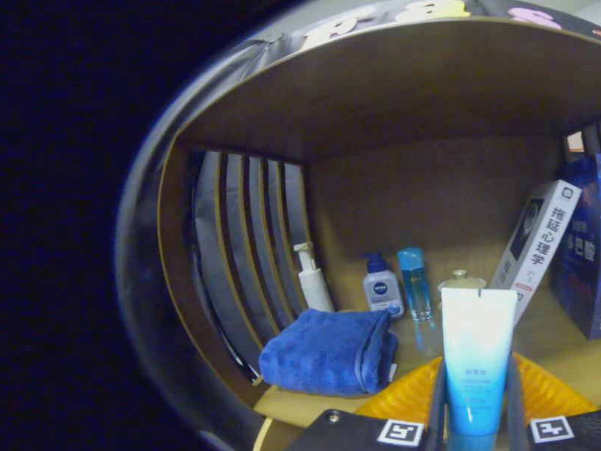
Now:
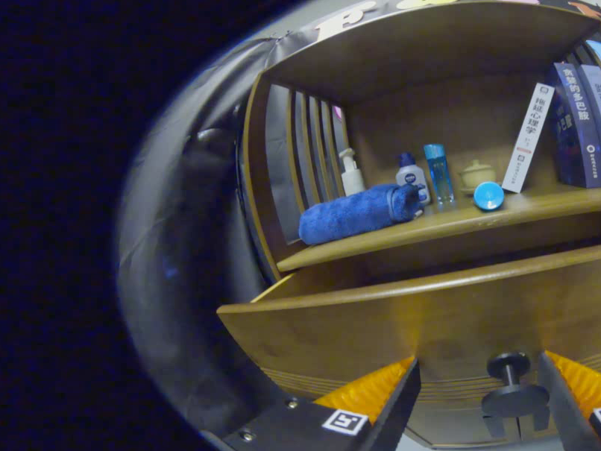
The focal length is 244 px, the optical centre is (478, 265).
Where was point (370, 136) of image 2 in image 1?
[334, 211]
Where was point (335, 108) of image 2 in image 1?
[290, 169]
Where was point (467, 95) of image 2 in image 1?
[459, 165]
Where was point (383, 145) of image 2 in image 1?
[349, 225]
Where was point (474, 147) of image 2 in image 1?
[460, 242]
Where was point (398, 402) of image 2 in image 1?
on the gripper
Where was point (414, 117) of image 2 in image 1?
[388, 191]
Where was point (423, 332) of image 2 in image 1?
out of view
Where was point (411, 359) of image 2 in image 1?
out of view
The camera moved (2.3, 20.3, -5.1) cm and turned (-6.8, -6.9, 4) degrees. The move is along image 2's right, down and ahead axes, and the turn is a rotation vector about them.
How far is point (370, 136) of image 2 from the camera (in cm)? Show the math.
Match in image 1: (334, 211)
Lens distortion: too large to triangulate
Depth ≈ 46.7 cm
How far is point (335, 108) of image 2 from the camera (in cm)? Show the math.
Match in image 1: (290, 169)
Lens distortion: too large to triangulate
Depth ≈ 38.9 cm
